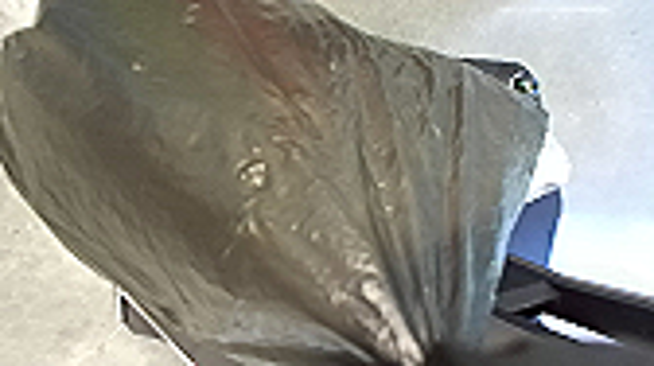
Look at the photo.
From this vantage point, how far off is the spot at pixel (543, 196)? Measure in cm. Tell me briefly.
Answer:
Roughly 58.5 centimeters from the viewpoint.
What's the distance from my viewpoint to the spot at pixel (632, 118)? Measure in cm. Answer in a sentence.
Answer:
The depth is 120.7 centimeters.
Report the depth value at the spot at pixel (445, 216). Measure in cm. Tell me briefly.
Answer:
Roughly 13.2 centimeters.
